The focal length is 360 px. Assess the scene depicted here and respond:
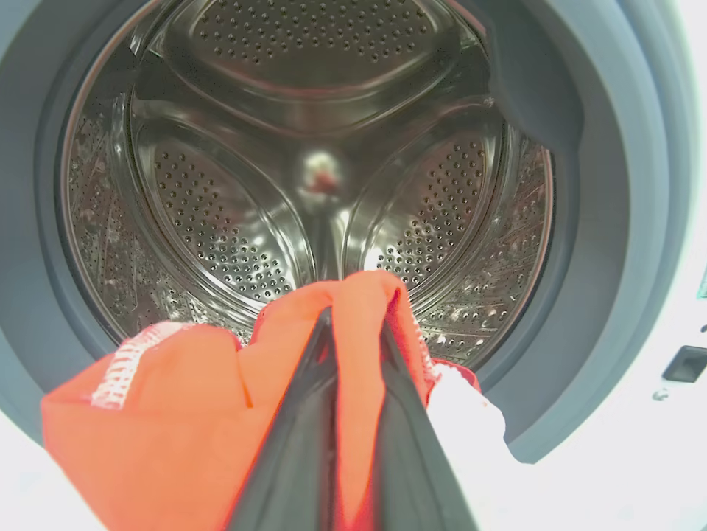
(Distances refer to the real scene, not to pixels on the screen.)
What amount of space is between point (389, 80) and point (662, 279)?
1.193 ft

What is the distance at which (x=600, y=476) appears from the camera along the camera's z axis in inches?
8.31

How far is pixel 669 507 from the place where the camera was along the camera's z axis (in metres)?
0.212

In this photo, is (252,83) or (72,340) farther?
(252,83)

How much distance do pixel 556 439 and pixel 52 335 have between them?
0.960 feet

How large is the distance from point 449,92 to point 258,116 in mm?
235

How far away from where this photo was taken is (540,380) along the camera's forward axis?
0.665ft

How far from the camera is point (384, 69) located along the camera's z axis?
1.386 ft

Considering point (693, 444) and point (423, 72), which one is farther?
point (423, 72)

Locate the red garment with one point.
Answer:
(173, 420)

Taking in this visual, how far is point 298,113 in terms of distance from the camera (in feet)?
1.494

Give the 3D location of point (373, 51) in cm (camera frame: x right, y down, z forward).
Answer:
(2.3, -24.2, 41.2)

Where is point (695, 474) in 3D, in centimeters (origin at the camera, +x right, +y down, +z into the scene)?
(20.8, 12.6, 20.0)

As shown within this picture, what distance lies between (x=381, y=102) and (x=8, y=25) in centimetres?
37.2

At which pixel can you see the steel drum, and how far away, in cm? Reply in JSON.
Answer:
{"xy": [319, 147], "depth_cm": 47.5}

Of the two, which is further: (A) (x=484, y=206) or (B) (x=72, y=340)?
(A) (x=484, y=206)

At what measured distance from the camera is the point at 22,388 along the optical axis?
174 millimetres

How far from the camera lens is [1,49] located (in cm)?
12.8

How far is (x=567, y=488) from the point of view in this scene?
0.217 meters
